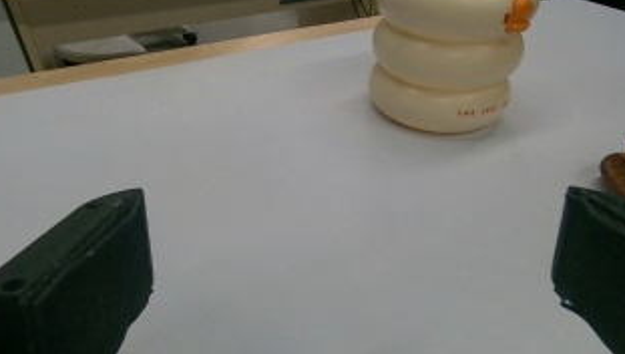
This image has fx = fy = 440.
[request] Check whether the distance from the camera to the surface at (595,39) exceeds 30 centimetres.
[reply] Yes
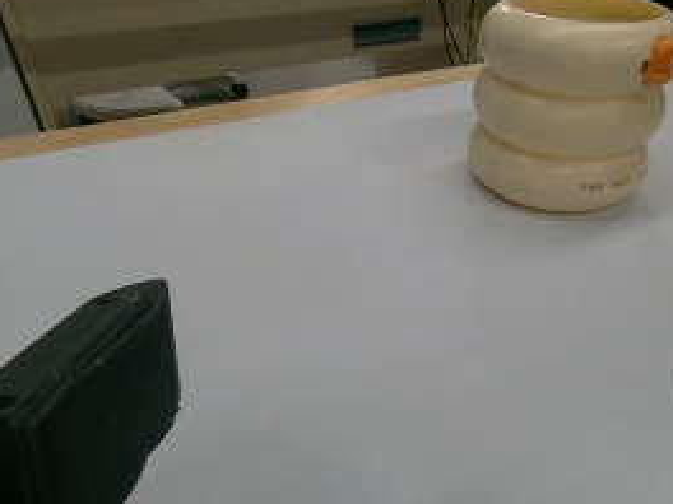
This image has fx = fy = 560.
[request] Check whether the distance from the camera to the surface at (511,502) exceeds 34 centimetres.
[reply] No
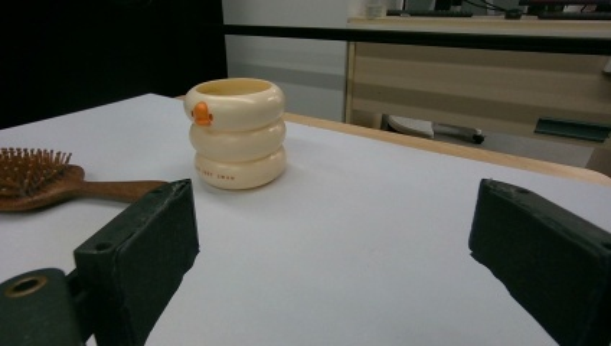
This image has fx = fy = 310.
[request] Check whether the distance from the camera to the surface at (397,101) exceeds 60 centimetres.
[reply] Yes
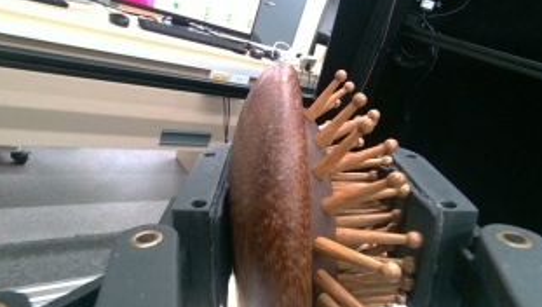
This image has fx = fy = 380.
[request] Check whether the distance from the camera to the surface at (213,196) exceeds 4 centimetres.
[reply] Yes
